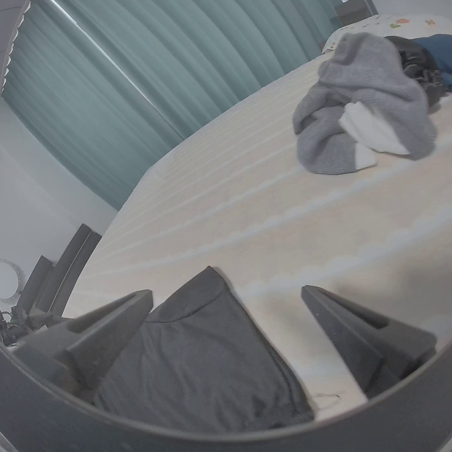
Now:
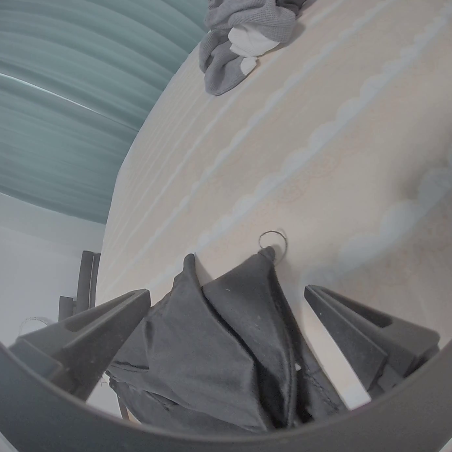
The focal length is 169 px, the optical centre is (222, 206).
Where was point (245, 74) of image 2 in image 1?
[357, 167]
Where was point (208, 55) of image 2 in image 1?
[308, 113]
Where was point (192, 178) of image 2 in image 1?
[254, 270]
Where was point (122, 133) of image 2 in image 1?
[167, 135]
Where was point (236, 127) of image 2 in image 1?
[336, 243]
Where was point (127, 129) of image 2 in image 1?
[174, 133]
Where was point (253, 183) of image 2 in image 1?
hidden
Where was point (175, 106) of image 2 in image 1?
[239, 143]
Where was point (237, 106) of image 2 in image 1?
[342, 211]
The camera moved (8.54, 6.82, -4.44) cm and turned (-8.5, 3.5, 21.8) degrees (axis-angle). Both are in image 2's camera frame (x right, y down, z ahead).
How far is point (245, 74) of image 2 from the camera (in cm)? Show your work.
Same point in image 1: (357, 167)
Lens distortion: too large to triangulate
Depth by eye ≈ 20.8 cm
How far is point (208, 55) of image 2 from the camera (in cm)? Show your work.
Same point in image 1: (308, 113)
Lens distortion: too large to triangulate
Depth by eye ≈ 26.4 cm
